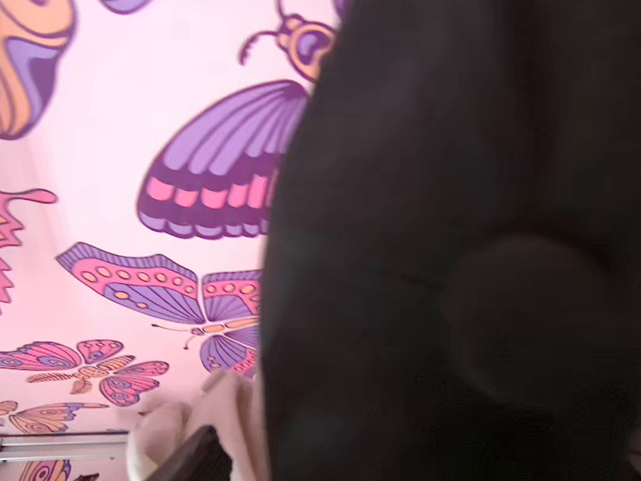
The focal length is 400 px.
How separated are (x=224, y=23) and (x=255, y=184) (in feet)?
0.341

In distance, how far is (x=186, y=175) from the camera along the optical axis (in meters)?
0.276

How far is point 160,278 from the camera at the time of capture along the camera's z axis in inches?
14.95

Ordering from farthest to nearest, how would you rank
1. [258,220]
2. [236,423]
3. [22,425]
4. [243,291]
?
[22,425]
[243,291]
[258,220]
[236,423]

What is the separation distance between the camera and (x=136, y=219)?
0.314m

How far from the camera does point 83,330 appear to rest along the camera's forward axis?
468 mm

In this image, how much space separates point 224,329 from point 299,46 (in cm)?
33.2

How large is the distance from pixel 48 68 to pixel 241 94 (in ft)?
0.296

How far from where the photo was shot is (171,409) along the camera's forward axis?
22.0 cm

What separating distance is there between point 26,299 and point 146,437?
0.277 metres

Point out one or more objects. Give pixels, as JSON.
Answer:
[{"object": "back black cap", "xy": [477, 179]}]

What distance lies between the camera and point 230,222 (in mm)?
314

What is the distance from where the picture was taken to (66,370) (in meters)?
0.557

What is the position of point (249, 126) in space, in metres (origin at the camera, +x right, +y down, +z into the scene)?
(-0.039, -0.062, 0.240)

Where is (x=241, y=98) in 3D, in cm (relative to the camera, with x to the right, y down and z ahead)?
(-4.1, -7.2, 22.5)

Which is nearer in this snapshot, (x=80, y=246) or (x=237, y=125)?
(x=237, y=125)

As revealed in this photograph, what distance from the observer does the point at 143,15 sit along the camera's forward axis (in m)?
0.194

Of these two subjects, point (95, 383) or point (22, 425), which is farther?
point (22, 425)
